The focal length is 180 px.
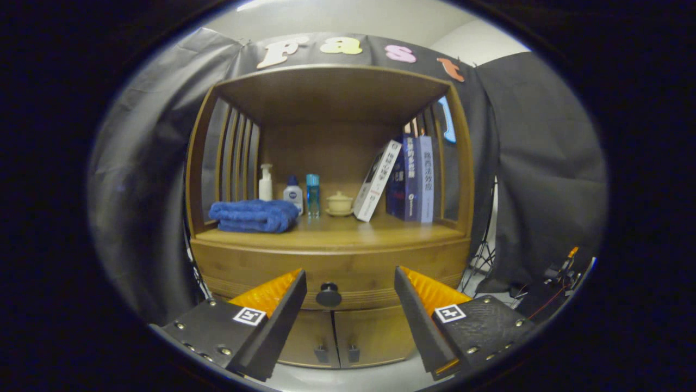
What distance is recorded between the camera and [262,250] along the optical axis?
247 mm

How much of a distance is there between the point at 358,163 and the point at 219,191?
45.5cm

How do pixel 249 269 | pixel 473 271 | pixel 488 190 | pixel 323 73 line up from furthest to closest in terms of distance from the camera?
pixel 473 271 → pixel 488 190 → pixel 323 73 → pixel 249 269

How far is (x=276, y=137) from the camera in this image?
0.572m

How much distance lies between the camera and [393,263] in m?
0.265

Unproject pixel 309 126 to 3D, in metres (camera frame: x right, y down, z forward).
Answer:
(-0.155, -0.322, 0.583)

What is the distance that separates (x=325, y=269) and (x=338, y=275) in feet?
0.073

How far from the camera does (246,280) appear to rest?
0.240m

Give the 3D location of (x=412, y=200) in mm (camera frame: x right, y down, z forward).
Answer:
(161, -9, 453)

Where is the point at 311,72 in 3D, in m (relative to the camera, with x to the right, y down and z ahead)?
(-0.081, -0.305, 0.261)

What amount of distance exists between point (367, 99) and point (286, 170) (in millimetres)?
377

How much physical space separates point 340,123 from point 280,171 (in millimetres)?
292

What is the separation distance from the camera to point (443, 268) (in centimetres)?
28.0

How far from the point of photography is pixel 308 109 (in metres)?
0.458

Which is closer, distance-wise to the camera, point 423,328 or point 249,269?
point 423,328

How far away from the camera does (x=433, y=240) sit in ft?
0.936

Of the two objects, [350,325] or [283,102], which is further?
[283,102]

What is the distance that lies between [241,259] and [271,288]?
0.613ft

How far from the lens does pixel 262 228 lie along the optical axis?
1.005 ft

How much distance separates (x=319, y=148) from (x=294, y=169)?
123 millimetres

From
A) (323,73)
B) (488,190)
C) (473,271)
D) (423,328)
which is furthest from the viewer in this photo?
(473,271)

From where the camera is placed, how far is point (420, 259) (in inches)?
10.67

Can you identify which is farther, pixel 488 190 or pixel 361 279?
pixel 488 190
